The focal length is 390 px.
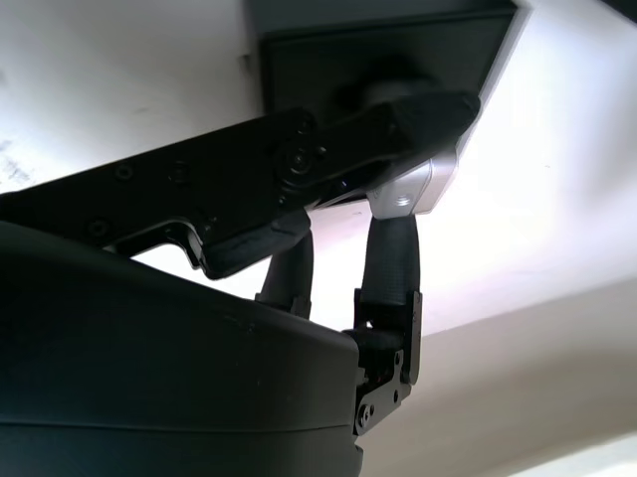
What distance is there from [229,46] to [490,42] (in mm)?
98

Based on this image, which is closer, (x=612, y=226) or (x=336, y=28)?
(x=336, y=28)

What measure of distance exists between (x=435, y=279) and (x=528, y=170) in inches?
7.93

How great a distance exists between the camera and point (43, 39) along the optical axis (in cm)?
13.5

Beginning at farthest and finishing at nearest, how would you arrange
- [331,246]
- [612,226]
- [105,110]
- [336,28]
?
[612,226] > [331,246] > [105,110] > [336,28]

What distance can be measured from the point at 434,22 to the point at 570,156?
0.802 feet

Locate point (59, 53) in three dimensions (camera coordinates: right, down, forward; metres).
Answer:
(-0.097, -0.067, 0.140)

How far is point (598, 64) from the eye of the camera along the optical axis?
8.72 inches

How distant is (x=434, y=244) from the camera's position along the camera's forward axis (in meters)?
0.382

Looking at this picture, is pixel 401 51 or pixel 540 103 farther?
pixel 540 103

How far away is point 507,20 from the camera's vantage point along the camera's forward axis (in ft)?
0.419

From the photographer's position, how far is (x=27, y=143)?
6.60 inches

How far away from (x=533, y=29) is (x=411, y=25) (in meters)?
0.109

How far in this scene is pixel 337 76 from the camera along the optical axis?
12.1cm

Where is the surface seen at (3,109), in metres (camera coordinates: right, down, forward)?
(-0.128, -0.051, 0.153)

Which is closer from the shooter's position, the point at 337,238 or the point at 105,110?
the point at 105,110

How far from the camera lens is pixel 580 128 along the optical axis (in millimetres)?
275

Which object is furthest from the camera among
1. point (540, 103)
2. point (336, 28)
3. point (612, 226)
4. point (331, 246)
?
point (612, 226)

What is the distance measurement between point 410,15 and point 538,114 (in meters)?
0.173

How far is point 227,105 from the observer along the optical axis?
0.586 ft

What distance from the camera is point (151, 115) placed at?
0.567ft

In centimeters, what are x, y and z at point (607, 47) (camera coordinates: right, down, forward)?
(15.3, -10.5, 21.1)
